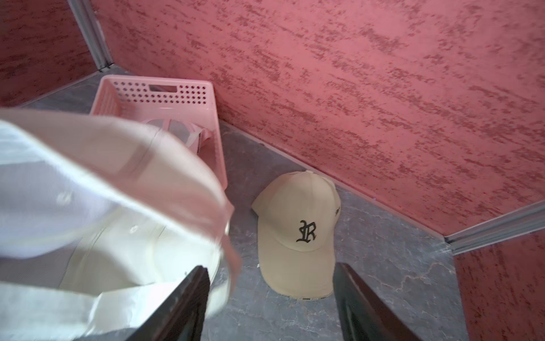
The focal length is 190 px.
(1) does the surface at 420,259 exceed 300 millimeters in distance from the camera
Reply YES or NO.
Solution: YES
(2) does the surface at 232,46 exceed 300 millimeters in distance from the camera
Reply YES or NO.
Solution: YES
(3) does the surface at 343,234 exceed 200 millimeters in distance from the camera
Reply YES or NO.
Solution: YES
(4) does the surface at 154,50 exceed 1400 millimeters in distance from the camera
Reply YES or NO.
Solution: NO
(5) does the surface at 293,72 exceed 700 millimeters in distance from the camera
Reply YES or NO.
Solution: NO
